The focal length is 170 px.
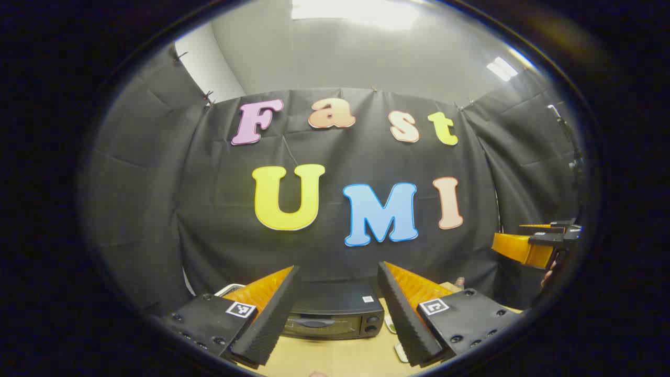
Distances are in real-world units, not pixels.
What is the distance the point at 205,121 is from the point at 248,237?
2.951 ft

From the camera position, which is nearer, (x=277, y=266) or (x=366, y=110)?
(x=277, y=266)

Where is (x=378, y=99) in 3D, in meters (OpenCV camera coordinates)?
(0.261, -0.644, 0.847)

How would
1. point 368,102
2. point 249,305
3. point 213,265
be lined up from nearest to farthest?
point 249,305 → point 213,265 → point 368,102

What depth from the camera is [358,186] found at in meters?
0.755

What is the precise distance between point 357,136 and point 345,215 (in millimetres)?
445

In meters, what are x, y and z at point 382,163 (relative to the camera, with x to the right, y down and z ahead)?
(0.233, -0.164, 0.783)

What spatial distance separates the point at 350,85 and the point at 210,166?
6.843 ft

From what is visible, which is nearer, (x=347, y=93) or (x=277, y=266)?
(x=277, y=266)

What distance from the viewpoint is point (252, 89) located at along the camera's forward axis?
185.0cm

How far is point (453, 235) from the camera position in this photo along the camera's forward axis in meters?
0.720

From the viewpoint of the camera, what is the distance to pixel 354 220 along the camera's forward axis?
2.400 ft

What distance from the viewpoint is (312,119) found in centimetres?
81.9

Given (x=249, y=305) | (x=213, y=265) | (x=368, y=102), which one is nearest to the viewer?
(x=249, y=305)

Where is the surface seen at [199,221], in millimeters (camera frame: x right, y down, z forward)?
(-723, 170, 667)

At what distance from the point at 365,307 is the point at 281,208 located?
1.862ft

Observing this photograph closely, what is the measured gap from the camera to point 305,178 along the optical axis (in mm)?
746

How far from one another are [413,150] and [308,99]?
687 mm

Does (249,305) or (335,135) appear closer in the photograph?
(249,305)

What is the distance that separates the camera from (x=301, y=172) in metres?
0.751

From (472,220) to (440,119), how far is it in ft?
2.443

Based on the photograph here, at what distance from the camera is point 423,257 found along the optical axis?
2.319 ft

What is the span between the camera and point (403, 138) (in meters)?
0.810
